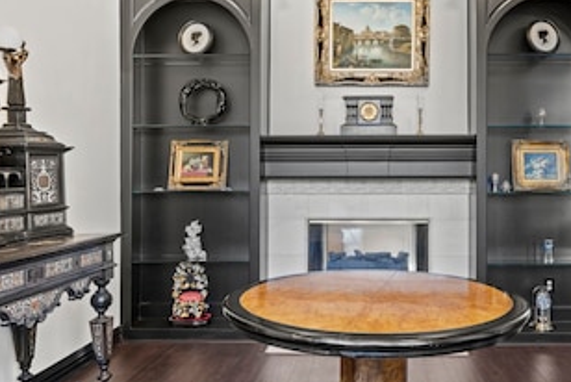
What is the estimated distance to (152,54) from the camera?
177 inches

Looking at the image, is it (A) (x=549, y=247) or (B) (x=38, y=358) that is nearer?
(B) (x=38, y=358)

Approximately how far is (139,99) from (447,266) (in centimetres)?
255

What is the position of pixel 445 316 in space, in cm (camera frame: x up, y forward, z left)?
(-43, 199, -55)

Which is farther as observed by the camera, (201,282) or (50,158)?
(201,282)

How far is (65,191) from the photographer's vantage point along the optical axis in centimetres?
343

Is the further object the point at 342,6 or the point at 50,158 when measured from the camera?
the point at 342,6

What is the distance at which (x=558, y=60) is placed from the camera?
4159 millimetres

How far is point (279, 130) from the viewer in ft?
15.1

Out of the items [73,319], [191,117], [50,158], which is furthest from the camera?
[191,117]

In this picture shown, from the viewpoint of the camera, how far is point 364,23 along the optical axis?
442cm

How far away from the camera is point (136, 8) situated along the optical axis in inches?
172

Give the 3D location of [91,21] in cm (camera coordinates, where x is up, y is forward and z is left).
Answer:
(107, 397, 119)

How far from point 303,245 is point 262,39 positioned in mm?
1510

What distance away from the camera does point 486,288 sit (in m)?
2.47

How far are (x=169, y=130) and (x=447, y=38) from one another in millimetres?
2179

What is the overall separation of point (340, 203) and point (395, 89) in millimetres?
948

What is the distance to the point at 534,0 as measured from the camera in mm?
4203

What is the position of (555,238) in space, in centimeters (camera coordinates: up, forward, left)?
(-35, 424, -201)

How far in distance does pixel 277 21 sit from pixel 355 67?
0.69 meters

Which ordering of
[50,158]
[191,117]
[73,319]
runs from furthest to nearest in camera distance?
[191,117] > [73,319] > [50,158]

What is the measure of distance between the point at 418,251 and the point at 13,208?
2695 millimetres

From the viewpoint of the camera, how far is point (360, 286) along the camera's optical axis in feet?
8.33
